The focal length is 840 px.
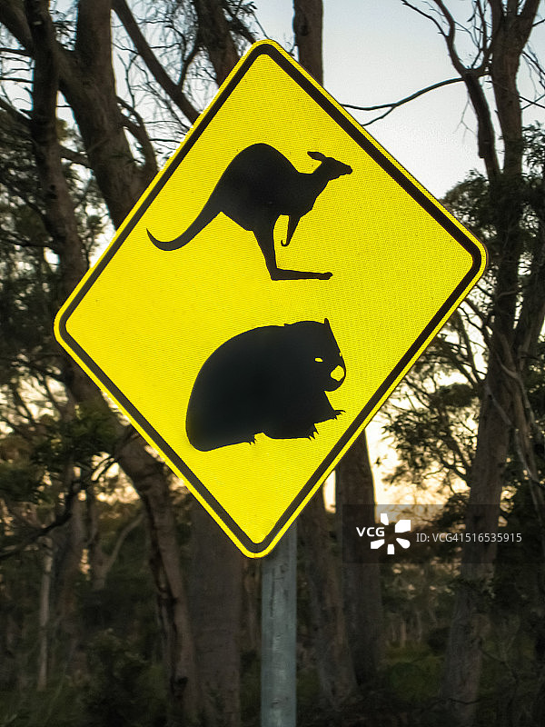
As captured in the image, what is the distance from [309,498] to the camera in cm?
161

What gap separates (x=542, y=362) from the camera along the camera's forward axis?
360 inches

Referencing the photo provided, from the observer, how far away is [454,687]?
33.3 ft

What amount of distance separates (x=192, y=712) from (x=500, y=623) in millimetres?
3610

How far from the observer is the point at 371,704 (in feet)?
25.7

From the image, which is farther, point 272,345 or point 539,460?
point 539,460

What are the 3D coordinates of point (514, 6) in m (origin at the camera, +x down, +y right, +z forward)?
(-4.03, 2.74, 9.54)

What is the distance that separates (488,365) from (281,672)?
8.51 metres

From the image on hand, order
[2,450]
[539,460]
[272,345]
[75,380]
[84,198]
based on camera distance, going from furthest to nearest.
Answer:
1. [2,450]
2. [539,460]
3. [84,198]
4. [75,380]
5. [272,345]

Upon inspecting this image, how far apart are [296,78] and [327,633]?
1018 centimetres

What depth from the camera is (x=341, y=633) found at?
440 inches

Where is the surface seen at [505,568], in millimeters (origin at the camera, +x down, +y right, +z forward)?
(2611, 2970, 10750)

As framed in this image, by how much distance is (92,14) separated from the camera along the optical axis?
7855 mm

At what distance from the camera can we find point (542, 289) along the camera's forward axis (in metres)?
8.91

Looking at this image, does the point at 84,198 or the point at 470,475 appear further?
the point at 470,475

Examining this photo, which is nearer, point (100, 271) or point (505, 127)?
point (100, 271)

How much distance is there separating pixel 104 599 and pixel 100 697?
2208cm

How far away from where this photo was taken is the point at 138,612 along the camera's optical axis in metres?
32.1

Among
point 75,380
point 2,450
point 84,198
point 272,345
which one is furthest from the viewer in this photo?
point 2,450

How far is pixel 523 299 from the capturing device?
9.10m

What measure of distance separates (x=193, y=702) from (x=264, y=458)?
6.80 metres

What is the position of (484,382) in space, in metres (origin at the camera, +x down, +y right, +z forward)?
(0.22, 2.45, 9.76)

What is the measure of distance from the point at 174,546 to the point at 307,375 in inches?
249
